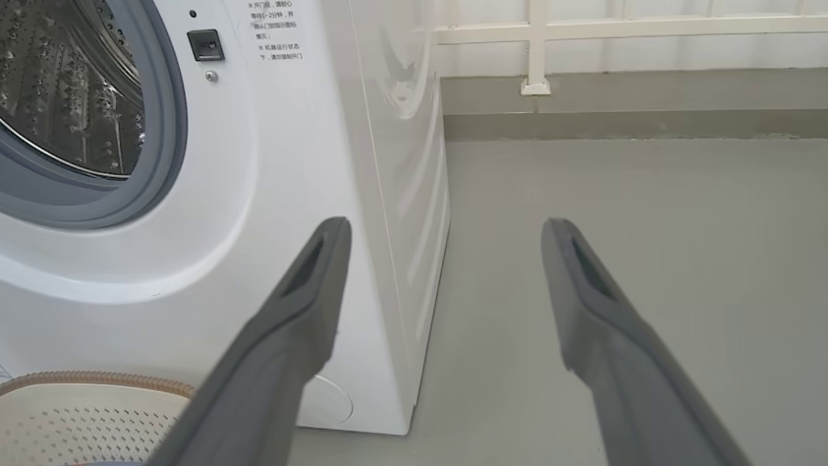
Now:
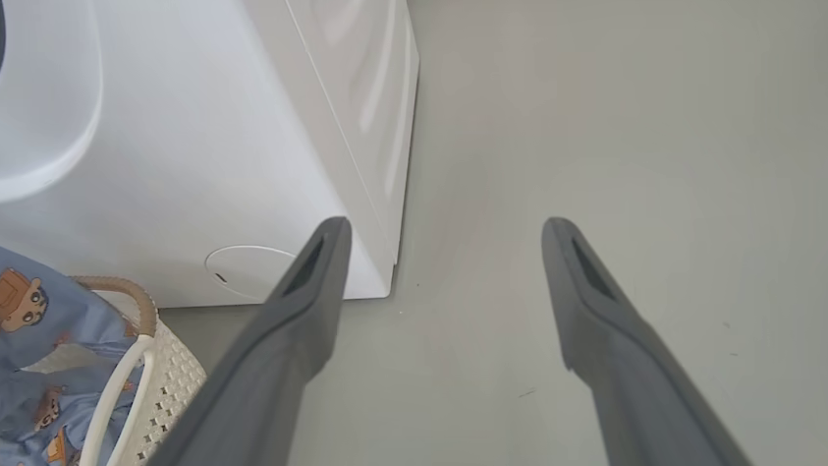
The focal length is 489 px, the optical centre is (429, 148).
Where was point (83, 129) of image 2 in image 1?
[207, 253]
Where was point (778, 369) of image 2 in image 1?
out of view
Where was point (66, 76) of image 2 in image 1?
[211, 214]
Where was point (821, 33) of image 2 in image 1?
[800, 241]
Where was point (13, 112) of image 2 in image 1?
[155, 232]
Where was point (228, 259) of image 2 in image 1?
hidden
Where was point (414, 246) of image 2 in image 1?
[433, 389]
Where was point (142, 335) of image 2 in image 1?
hidden
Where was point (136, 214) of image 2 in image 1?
[219, 326]
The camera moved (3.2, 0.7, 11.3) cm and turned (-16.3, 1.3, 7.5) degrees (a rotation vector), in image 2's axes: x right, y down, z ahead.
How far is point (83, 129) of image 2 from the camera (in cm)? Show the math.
In image 1: (207, 253)
Lens distortion: small
Without the rotation = (207, 253) rotated by (16.3, -1.3, -7.5) degrees = (206, 141)
Shift in x = 206 − 83 = 123 px
Pixels from centre = 206 − 429 = -223 px
Depth = (focal length × move right − pixels from centre × move ahead) ÷ shift = (489 × 3.2 − (-223) × 11.3) ÷ 123 = (1564.8 − (-2519.9)) ÷ 123 = 4084.7 ÷ 123 = 33.2 cm
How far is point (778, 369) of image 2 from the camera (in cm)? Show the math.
In image 1: out of view, so can't triangulate
Depth by eye ≈ 36.8 cm
